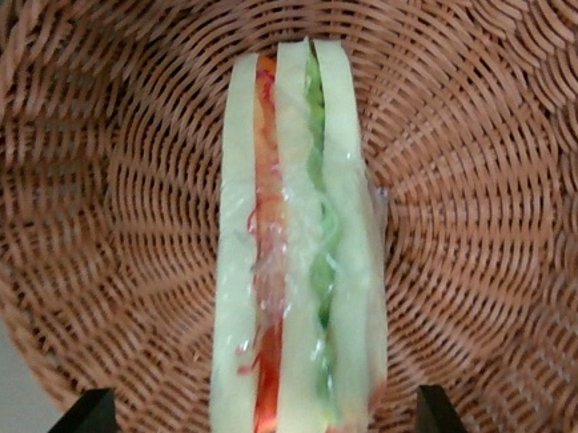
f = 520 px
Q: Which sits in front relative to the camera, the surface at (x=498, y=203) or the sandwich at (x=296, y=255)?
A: The sandwich at (x=296, y=255).
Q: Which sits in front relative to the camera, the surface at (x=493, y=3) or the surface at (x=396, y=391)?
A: The surface at (x=493, y=3).
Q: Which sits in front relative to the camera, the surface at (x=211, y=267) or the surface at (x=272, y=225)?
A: The surface at (x=272, y=225).
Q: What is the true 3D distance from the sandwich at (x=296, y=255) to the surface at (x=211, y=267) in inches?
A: Roughly 4.5 inches.
